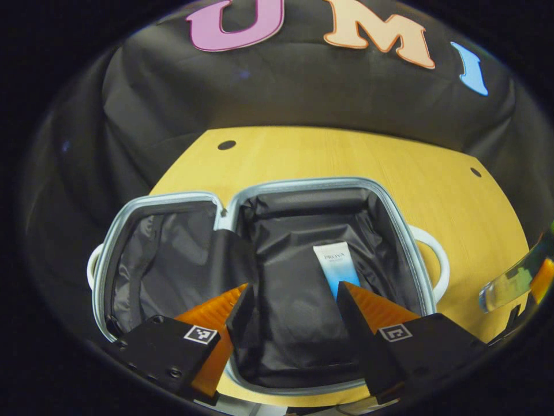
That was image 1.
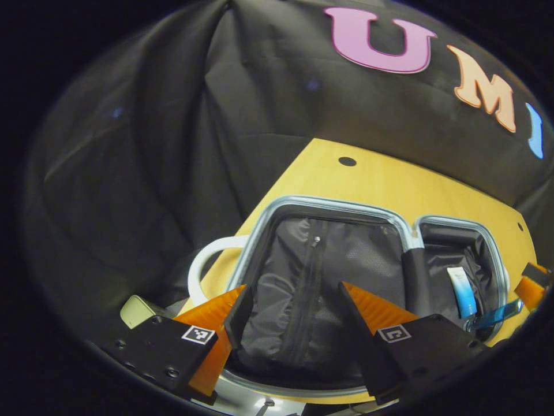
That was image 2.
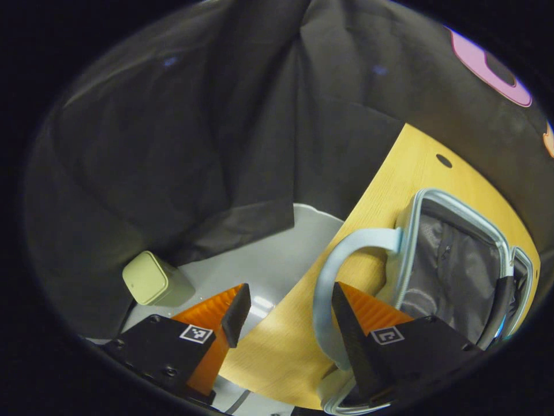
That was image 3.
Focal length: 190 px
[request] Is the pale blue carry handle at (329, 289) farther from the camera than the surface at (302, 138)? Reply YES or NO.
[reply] NO
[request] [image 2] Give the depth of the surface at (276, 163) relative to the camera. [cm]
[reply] 72
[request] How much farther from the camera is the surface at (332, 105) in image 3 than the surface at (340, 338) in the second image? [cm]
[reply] 34
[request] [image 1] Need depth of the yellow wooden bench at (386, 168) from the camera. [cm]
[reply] 37
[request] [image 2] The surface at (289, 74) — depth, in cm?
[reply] 43
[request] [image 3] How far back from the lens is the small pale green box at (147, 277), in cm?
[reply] 46
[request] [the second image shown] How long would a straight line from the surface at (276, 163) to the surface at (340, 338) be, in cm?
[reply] 68
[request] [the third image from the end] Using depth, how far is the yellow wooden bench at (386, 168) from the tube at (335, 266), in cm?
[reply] 31
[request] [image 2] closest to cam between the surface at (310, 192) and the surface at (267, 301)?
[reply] surface at (267, 301)
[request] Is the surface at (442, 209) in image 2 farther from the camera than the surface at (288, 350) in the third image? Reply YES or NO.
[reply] YES
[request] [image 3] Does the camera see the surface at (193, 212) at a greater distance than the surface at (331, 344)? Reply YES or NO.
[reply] YES
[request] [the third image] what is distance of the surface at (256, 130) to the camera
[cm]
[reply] 51
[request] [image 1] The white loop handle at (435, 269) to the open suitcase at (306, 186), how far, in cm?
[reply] 27
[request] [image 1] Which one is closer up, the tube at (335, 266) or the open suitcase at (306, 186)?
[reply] tube
